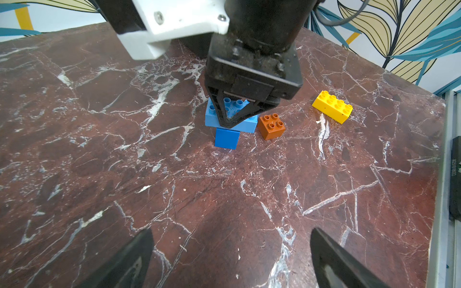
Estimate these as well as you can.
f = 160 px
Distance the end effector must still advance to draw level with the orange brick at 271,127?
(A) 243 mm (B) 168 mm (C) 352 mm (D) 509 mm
B
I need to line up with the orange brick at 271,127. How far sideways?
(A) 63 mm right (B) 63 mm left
A
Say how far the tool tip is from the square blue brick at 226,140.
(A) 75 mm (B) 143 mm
B
